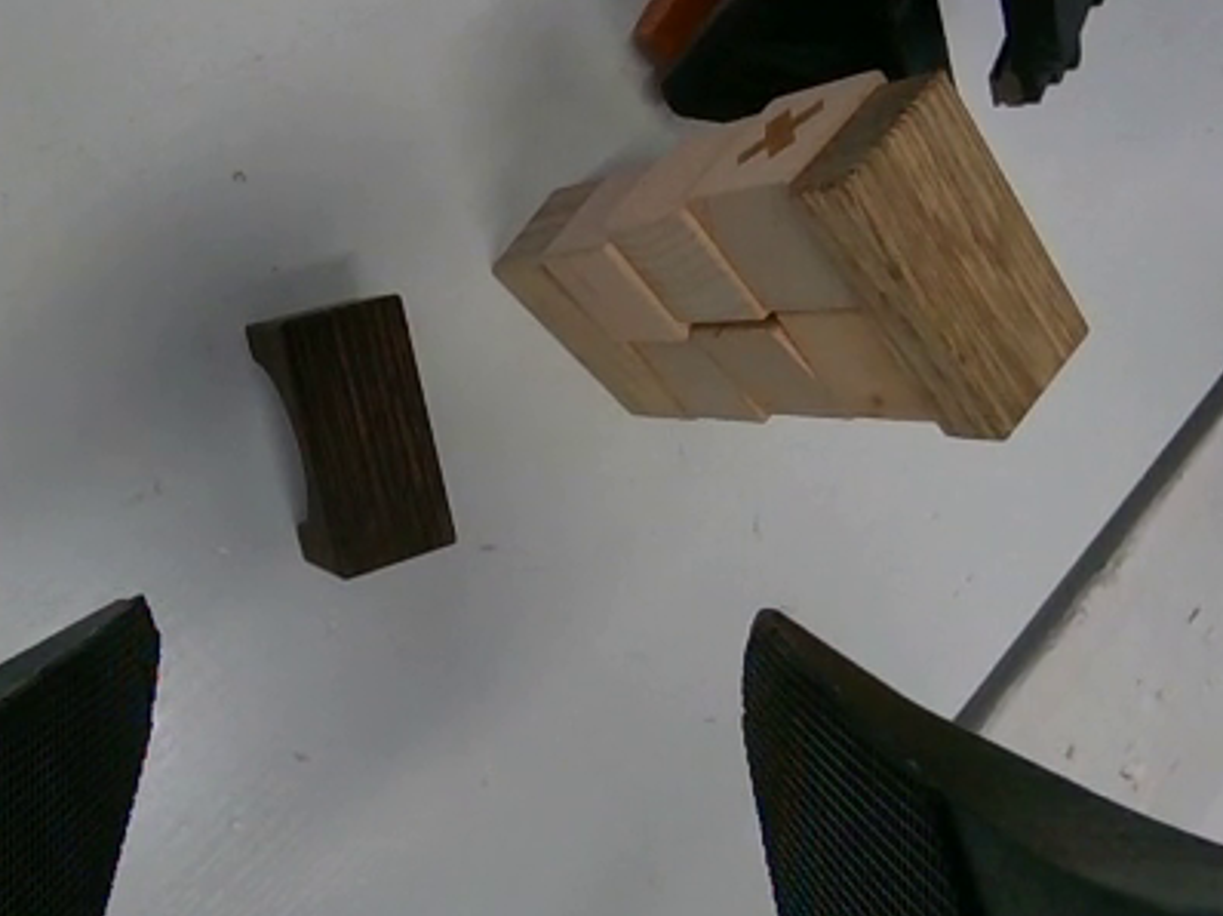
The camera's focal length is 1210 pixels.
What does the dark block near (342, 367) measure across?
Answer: roughly 30 millimetres
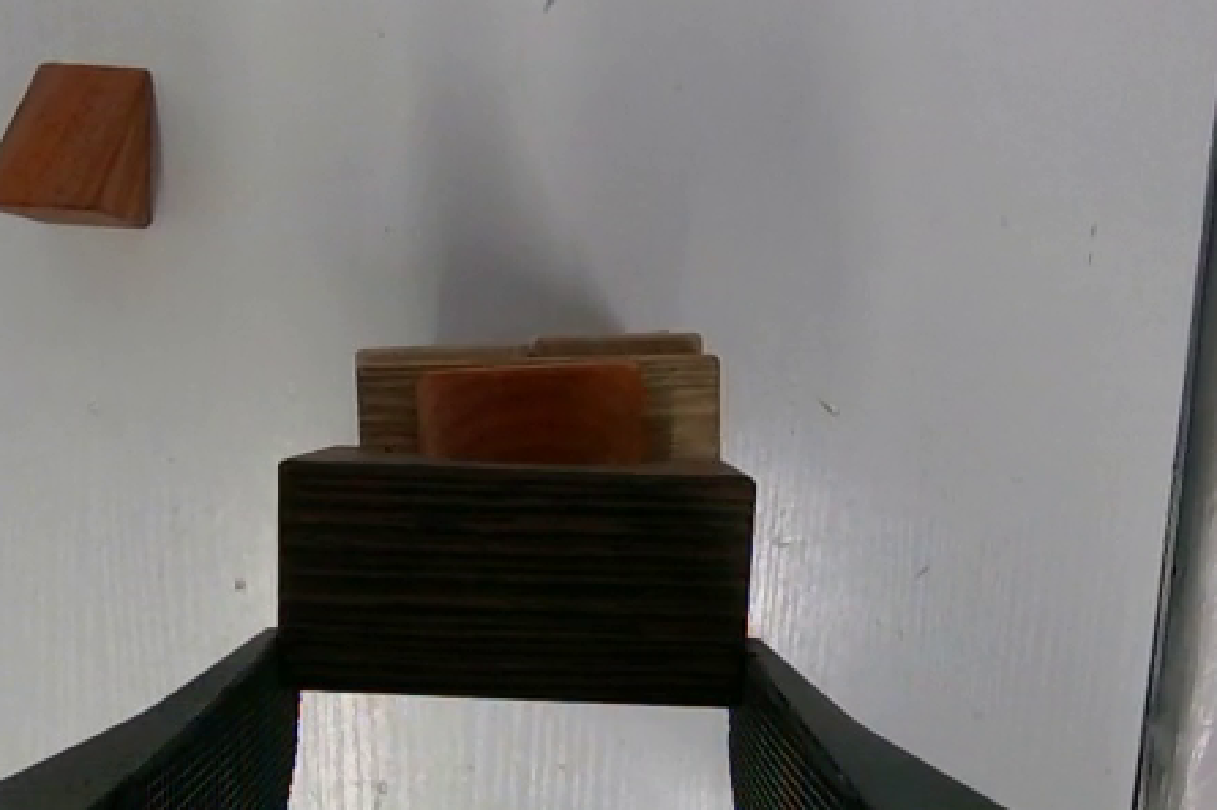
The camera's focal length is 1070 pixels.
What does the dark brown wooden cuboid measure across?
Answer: roughly 30 millimetres
